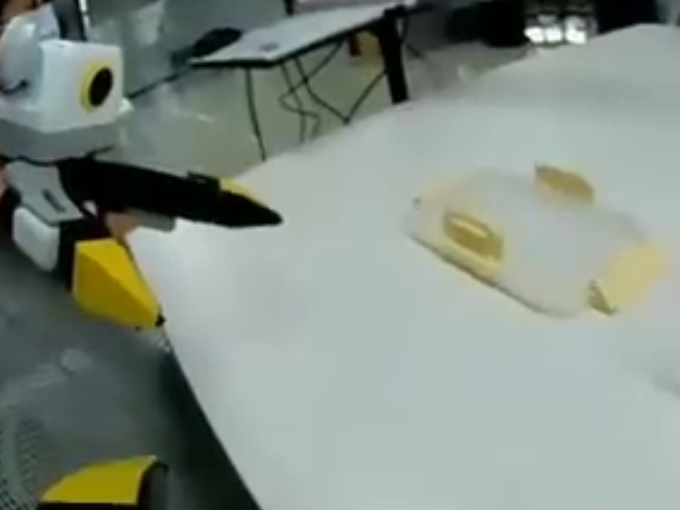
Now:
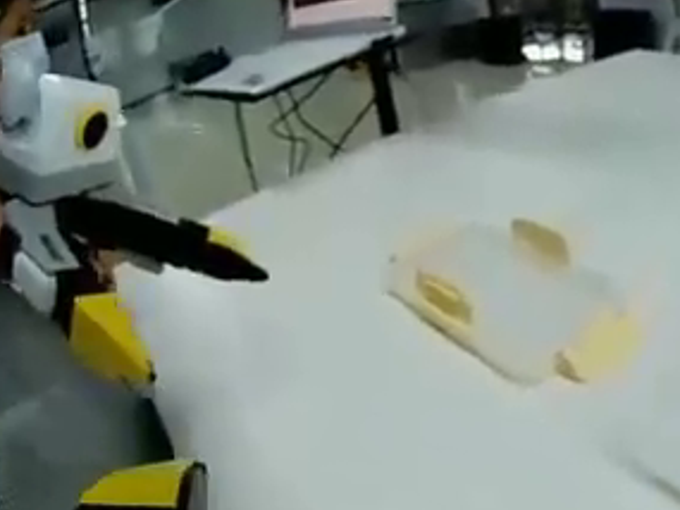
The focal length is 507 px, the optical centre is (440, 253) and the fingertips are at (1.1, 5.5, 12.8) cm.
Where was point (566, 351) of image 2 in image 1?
[598, 284]
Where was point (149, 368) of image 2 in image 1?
[157, 311]
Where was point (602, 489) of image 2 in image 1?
[643, 415]
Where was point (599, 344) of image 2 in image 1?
[627, 275]
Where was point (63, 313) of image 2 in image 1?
[65, 265]
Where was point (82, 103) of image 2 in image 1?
[86, 61]
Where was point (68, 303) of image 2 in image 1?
[70, 253]
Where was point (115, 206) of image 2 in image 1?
[122, 166]
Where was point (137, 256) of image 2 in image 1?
[147, 215]
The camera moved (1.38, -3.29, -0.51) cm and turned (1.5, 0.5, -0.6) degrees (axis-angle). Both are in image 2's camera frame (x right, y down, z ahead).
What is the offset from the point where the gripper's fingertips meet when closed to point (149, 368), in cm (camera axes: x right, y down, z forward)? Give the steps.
Same point in image 1: (157, 311)
Lens distortion: too large to triangulate
Estimated depth ≈ 18.9 cm
Right of the camera ≈ -12.6 cm
Down from the camera ≈ 5.0 cm
Offset = (right, down, depth) − fingertips = (-12.6, 5.0, 18.9) − (1.1, 5.5, 12.8) = (-13.7, -0.5, 6.1) cm
Would the fingertips close on that exact spot? no
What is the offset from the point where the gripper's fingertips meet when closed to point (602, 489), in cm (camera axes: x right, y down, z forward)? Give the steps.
Same point in image 1: (643, 415)
Lens distortion: too large to triangulate
Estimated depth ≈ 21.9 cm
Right of the camera ≈ 7.9 cm
Down from the camera ≈ 11.6 cm
Offset = (right, down, depth) − fingertips = (7.9, 11.6, 21.9) − (1.1, 5.5, 12.8) = (6.8, 6.1, 9.1) cm
Would the fingertips close on that exact spot? no
